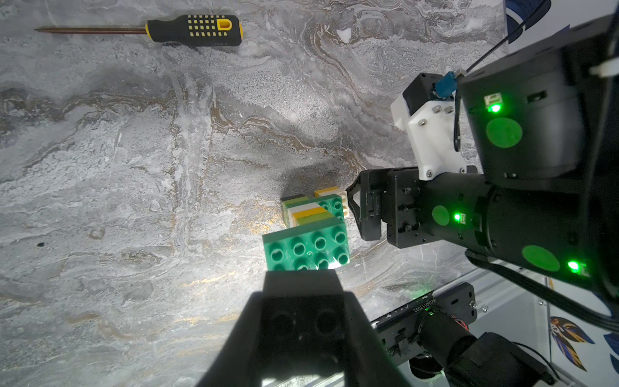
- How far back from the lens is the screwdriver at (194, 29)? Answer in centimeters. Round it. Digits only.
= 22
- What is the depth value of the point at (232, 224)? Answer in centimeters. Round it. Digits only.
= 27
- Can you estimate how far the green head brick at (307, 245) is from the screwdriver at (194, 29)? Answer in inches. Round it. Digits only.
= 9
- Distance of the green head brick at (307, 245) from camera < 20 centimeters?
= yes
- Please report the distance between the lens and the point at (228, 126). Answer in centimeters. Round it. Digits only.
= 26
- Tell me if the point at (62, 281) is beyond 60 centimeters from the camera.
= no
